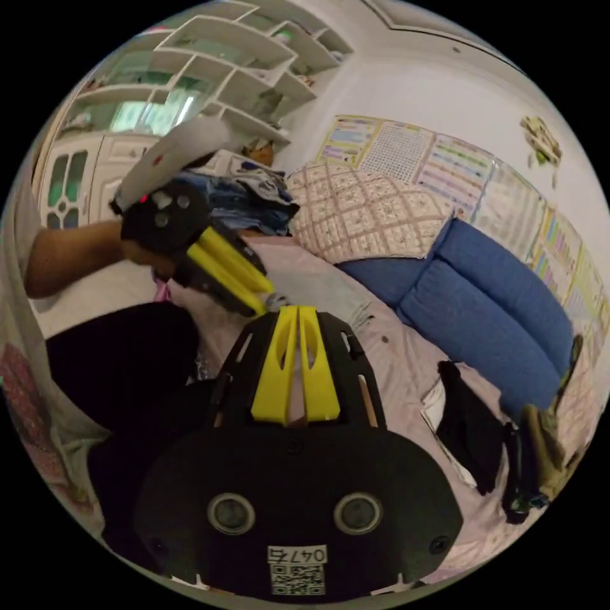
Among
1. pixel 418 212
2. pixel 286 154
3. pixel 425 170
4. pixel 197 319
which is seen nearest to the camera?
pixel 197 319

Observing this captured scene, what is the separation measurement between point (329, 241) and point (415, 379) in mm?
829

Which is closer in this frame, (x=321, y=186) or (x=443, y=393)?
(x=443, y=393)

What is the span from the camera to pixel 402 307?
85.3 cm

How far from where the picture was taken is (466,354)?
62.5 cm

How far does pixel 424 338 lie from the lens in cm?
76.4

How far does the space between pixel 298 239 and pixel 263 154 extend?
135.5 centimetres

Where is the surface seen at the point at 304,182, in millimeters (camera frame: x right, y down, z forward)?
(-19, -955, 1153)

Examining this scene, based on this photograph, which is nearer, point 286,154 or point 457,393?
point 457,393

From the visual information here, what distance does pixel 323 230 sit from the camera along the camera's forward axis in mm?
1016

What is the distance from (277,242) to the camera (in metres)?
1.007

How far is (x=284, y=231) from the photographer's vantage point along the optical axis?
1.095 metres

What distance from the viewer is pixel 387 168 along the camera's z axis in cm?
117.8

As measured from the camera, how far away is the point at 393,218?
83.0 cm

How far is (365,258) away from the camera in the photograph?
89.9cm

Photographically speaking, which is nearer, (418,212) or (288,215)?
(418,212)

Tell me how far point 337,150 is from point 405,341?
1.892 meters

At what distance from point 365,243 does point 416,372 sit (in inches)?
26.70

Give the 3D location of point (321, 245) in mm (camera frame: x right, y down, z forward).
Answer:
(84, -389, 1039)

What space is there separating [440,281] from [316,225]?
77.5cm

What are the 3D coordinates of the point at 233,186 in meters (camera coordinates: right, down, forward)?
(-0.399, -0.668, 0.790)

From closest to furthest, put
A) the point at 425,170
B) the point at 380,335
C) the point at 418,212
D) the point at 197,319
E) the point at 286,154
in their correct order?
the point at 197,319 < the point at 380,335 < the point at 418,212 < the point at 425,170 < the point at 286,154

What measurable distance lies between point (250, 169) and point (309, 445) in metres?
1.259
